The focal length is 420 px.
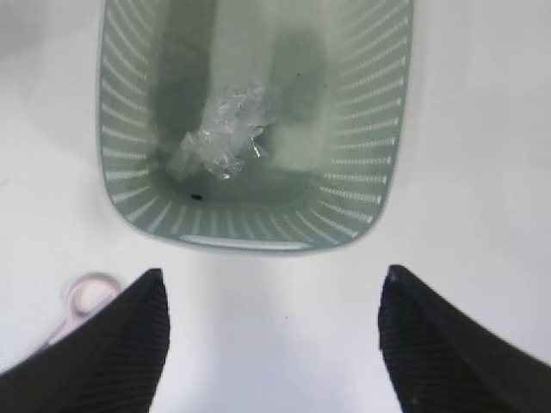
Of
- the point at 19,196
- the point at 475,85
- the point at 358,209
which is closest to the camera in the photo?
the point at 358,209

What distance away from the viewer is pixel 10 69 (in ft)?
0.892

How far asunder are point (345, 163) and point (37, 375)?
0.765 feet

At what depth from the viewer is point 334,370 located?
12.39 inches

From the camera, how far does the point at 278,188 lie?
301 millimetres

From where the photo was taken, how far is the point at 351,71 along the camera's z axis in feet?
0.936

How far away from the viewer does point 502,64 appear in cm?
33.7

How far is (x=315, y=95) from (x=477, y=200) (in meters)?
0.153

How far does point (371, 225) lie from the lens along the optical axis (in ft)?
0.744

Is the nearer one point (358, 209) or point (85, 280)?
point (358, 209)

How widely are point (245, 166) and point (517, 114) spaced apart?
0.223 m

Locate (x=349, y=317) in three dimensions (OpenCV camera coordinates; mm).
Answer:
(54, 95, 316)

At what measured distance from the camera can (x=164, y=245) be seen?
11.46 inches

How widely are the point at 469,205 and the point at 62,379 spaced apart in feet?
1.064

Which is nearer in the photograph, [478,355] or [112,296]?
[478,355]

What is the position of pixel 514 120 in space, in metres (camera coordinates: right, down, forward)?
(0.189, -0.055, 0.339)

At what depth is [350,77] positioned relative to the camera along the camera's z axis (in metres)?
0.286

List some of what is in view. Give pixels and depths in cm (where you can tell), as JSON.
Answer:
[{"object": "crumpled clear plastic sheet", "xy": [219, 132]}, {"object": "basket", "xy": [250, 242], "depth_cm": 23.4}, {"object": "pink scissors", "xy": [82, 301], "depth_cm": 28.1}]
